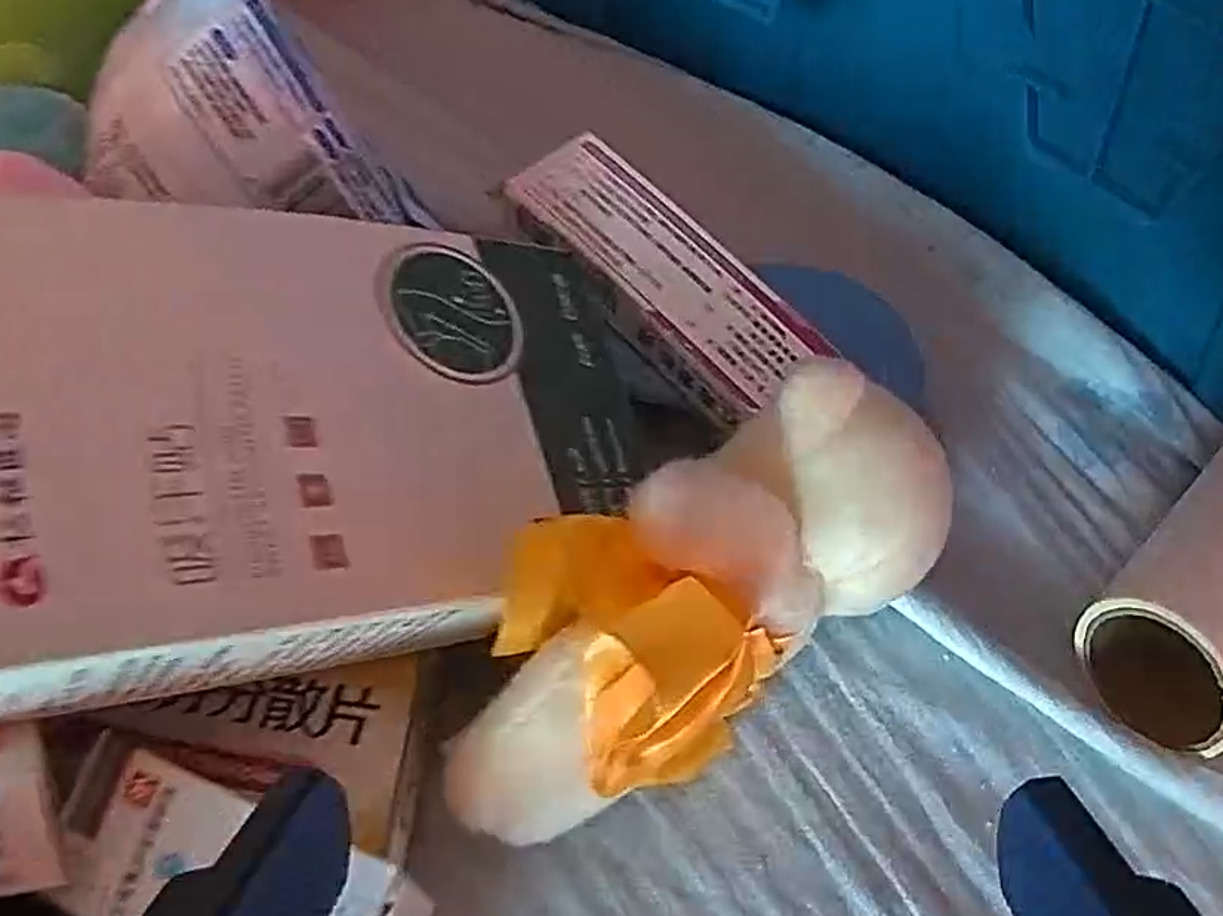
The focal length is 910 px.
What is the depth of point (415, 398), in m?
0.145
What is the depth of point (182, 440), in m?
0.114
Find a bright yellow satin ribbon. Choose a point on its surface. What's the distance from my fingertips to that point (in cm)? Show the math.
Where the fingertips would meet: pixel (662, 771), depth ≈ 13.1 cm
Bright yellow satin ribbon: pixel (680, 657), depth ≈ 13.3 cm
Ahead = object depth - fingertip depth = 13.3 - 13.1 = 0.2 cm
Right of the fingertips ≈ 0.3 cm
Down from the fingertips ≈ -1.7 cm
Straight-line distance = √(ahead² + right² + down²) = √(0.2² + 0.3² + (-1.7)²) = 1.7 cm
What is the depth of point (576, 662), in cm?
13.3
